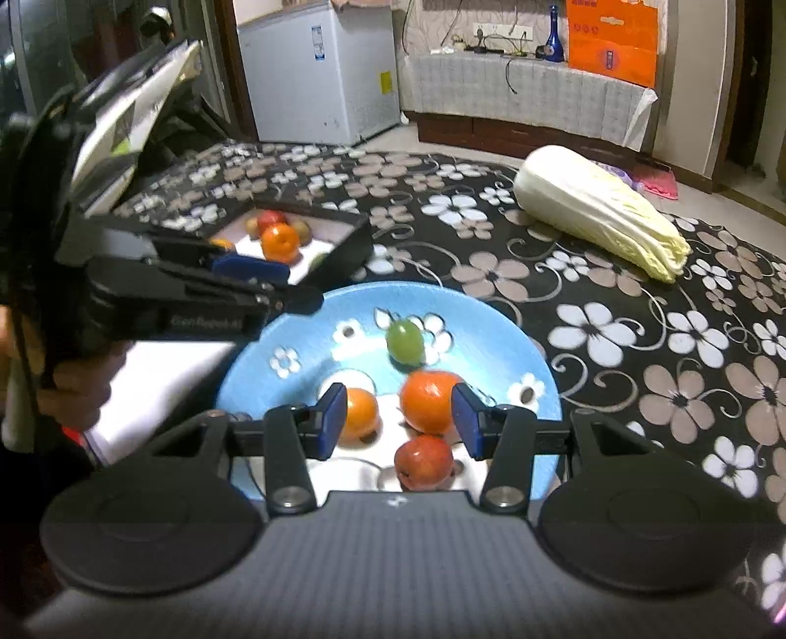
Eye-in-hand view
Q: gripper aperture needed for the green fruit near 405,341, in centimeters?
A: Close to 2.5 cm.
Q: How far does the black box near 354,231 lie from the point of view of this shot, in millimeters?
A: Somewhere near 312 mm.
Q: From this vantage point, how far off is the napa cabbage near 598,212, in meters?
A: I'd say 0.305 m.
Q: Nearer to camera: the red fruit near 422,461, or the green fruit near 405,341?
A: Going with the red fruit.
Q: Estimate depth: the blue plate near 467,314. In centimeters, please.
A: I'd say 25.0 cm.
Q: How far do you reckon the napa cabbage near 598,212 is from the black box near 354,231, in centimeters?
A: Roughly 23.1 cm in a straight line.
